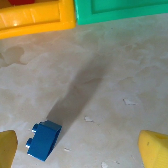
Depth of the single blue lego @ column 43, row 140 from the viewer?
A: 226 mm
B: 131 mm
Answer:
B
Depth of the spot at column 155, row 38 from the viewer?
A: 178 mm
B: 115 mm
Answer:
A
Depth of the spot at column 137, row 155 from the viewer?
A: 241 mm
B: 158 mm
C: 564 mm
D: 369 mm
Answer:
B
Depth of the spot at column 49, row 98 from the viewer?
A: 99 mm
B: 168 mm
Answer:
B
